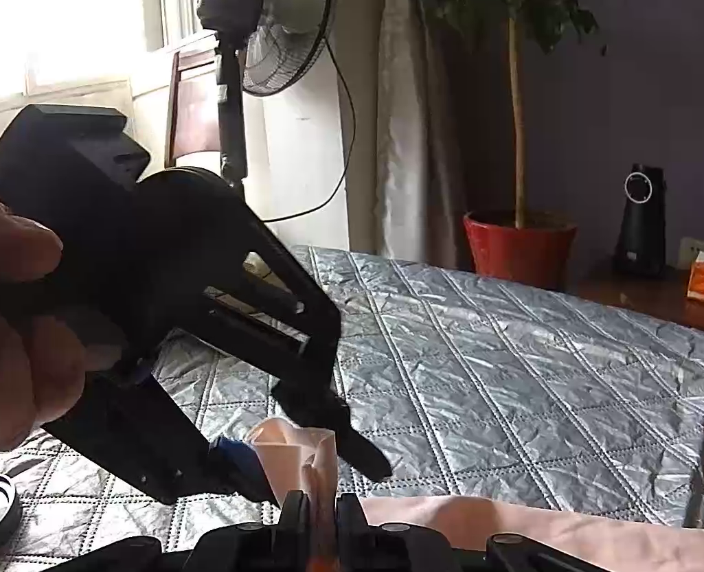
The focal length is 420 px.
Point (615, 406) sits 24.4cm from the camera.
The pink cloth seen at (628, 557) sits 14.1cm from the camera.
Point (694, 515) sits 15.5cm from the camera.
Point (123, 217) sits 10.6cm from the camera.
Point (567, 431) sits 22.7cm from the camera.
Point (338, 288) sits 44.9cm from the camera.
